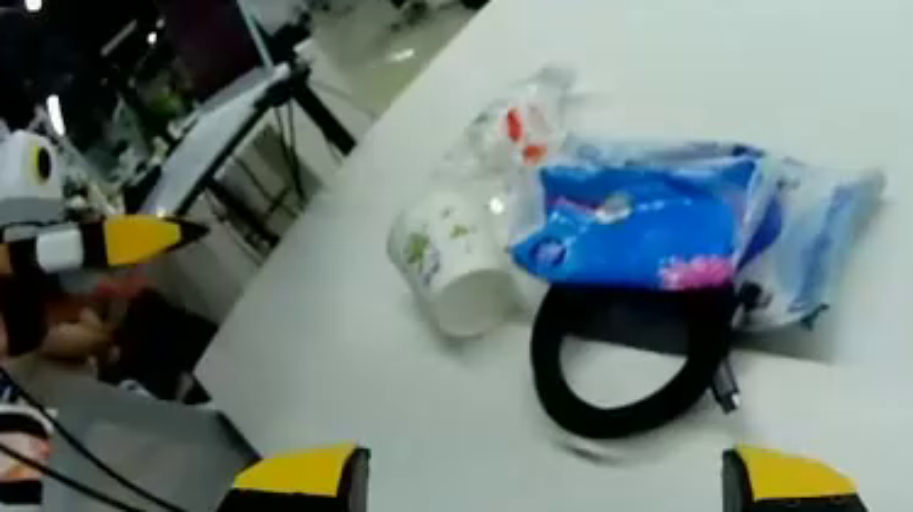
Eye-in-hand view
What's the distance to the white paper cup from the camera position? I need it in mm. 308 millimetres
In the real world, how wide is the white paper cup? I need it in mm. 61 millimetres
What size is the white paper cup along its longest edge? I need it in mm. 94 millimetres
